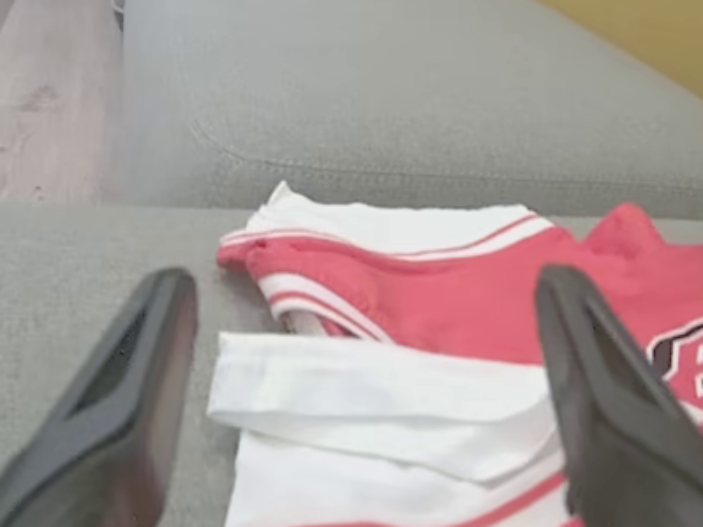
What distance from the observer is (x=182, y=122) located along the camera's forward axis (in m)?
0.645

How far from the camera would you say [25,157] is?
50.44 inches

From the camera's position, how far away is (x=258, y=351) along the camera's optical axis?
0.849 ft

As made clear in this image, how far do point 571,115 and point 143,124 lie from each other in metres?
0.357

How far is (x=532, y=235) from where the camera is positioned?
0.398m

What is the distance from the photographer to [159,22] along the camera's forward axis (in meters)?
0.890

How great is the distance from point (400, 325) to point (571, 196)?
364 mm

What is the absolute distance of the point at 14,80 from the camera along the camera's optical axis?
5.120 ft

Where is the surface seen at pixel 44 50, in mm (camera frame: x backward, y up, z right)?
(-1729, 433, -620)

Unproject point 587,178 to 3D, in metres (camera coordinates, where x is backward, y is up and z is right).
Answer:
(-0.646, 0.064, 0.178)

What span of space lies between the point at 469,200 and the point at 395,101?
102mm

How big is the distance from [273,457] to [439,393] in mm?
52

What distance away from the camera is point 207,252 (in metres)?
0.365

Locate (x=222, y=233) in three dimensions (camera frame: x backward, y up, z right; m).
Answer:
(-0.396, 0.014, -0.059)

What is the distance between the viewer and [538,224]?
40.6cm

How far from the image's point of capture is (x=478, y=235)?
0.401 metres
